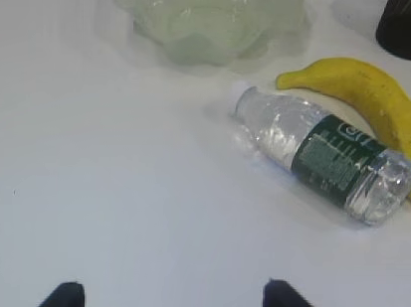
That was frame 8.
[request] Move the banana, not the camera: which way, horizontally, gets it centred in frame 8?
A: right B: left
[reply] B
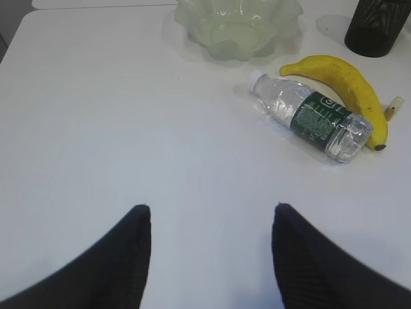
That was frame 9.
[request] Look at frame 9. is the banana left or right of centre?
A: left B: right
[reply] B
